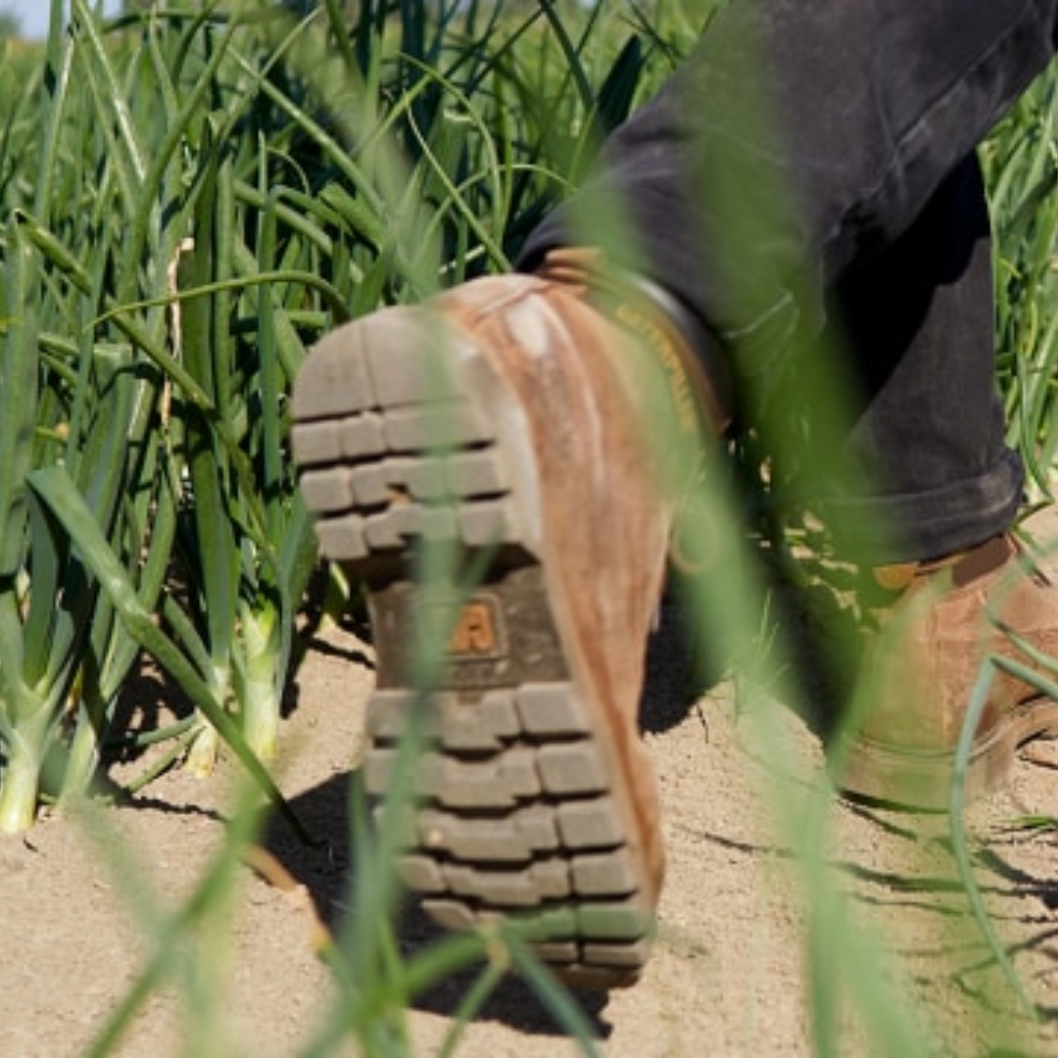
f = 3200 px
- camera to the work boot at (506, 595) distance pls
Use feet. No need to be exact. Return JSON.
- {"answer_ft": 4}
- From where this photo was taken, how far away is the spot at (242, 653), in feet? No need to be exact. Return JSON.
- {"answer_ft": 6}
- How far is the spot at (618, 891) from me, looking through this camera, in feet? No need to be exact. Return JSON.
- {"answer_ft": 4}
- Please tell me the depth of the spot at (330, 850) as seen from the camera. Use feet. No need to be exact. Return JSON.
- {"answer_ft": 5}
